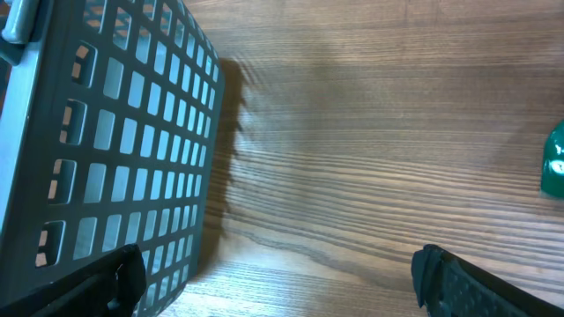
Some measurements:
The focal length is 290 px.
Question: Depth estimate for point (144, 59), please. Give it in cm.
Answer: The range from the camera to point (144, 59) is 22.4 centimetres.

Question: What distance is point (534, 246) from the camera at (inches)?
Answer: The camera sees point (534, 246) at a depth of 11.8 inches.

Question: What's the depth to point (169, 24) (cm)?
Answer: The z-distance from the camera to point (169, 24) is 25.4 centimetres.

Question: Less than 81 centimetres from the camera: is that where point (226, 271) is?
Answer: yes

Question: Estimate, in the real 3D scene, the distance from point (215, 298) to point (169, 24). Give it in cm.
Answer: Point (215, 298) and point (169, 24) sit about 33.7 centimetres from each other.

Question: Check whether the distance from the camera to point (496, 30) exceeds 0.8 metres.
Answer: no

